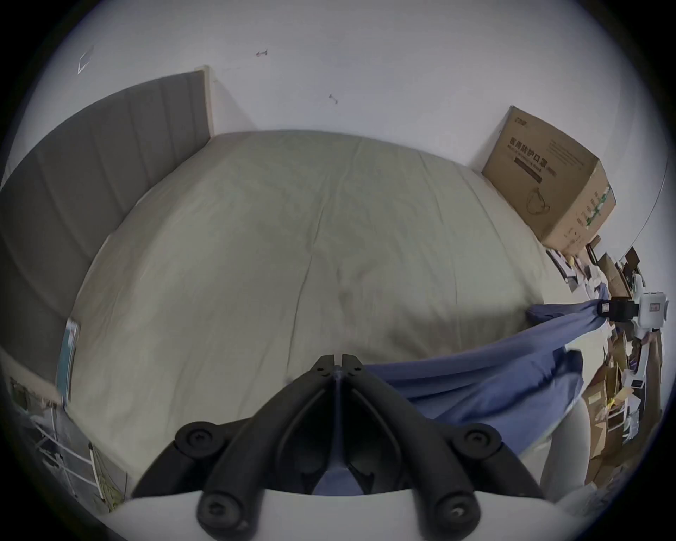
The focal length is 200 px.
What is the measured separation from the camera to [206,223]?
1.083 ft

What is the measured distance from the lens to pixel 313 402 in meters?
0.066

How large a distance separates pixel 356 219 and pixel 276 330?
0.840 ft

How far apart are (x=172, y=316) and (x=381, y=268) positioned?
1.080ft

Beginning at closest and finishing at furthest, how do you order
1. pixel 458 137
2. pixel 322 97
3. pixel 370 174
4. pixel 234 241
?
pixel 234 241 → pixel 370 174 → pixel 322 97 → pixel 458 137

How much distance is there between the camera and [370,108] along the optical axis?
0.703m

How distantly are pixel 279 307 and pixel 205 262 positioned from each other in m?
0.151

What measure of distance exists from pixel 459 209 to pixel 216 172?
2.340 ft

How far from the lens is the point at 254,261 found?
0.956 feet

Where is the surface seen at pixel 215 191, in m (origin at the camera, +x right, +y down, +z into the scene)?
(-0.294, -0.192, 0.397)

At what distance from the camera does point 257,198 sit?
0.391 meters

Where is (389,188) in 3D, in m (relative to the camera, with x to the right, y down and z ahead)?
(0.134, -0.217, 0.489)

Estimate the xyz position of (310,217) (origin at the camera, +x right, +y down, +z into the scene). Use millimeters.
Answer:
(-54, -103, 371)

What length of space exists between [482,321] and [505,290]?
0.135 m

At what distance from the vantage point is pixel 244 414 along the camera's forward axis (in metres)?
0.167

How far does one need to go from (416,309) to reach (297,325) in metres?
0.174

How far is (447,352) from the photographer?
24.5 centimetres

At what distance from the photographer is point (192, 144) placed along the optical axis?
21.73 inches

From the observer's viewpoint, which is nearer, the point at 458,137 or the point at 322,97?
the point at 322,97

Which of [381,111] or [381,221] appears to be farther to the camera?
[381,111]

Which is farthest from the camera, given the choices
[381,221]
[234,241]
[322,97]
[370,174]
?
[322,97]

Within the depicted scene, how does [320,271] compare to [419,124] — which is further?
[419,124]

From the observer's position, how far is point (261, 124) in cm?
73.6
